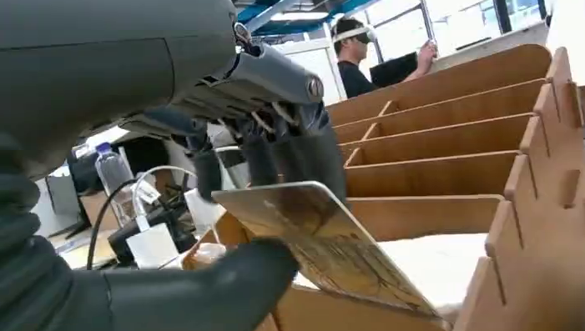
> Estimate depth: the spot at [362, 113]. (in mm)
261 millimeters
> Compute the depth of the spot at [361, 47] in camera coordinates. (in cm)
171.2 centimeters
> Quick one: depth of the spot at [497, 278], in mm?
110 millimeters
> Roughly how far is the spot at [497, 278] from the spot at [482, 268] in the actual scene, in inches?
0.4 inches
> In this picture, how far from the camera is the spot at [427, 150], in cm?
19.2 centimeters
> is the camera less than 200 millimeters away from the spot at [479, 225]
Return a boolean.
true
